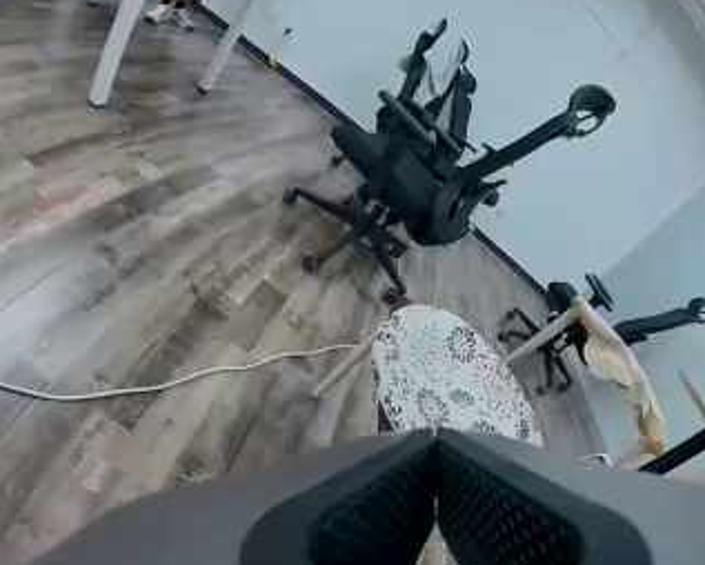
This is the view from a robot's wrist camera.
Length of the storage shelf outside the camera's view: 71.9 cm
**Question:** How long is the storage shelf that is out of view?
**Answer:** The storage shelf is 71.9 cm long.

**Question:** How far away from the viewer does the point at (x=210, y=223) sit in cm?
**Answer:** 115

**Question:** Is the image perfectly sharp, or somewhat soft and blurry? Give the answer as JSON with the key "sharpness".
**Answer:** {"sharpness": "somewhat soft and blurry"}

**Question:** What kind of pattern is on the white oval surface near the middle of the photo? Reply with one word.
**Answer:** Floral

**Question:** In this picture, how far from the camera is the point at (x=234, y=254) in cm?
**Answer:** 113

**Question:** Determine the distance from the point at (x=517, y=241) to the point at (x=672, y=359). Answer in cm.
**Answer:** 171

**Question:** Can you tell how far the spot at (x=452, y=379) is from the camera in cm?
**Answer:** 60

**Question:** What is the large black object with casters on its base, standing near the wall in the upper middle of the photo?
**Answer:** It is an office chair.

